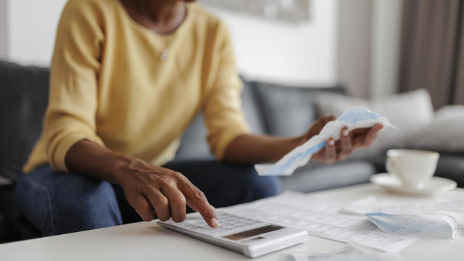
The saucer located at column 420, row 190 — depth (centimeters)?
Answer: 92.3 centimeters
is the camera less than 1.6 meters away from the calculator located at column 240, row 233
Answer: Yes
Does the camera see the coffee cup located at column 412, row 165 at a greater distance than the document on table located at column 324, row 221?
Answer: Yes
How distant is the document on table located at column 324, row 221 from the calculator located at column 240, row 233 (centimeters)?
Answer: 13.4 centimeters
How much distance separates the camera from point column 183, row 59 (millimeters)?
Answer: 1090 millimeters
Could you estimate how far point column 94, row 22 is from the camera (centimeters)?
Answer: 95.6 centimeters
